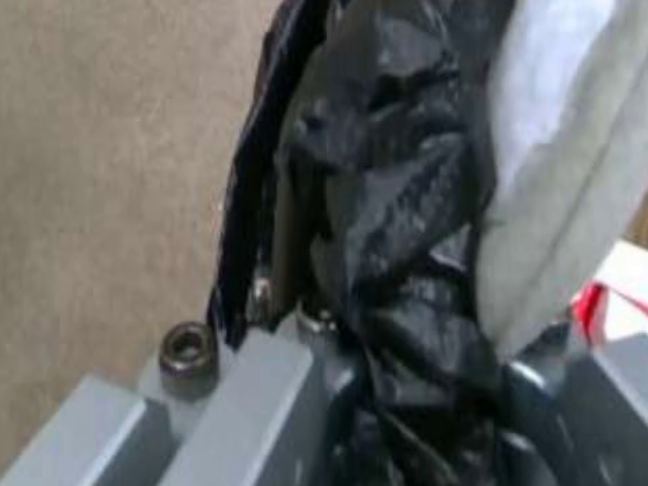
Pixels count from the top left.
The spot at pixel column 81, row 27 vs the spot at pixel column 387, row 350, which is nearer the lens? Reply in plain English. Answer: The spot at pixel column 387, row 350, I think.
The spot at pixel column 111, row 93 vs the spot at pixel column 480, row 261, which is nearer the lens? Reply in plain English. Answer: The spot at pixel column 480, row 261, I think.
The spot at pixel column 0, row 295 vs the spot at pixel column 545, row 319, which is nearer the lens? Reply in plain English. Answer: The spot at pixel column 545, row 319, I think.
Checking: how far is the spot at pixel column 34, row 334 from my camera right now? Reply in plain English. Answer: It's about 532 millimetres away.
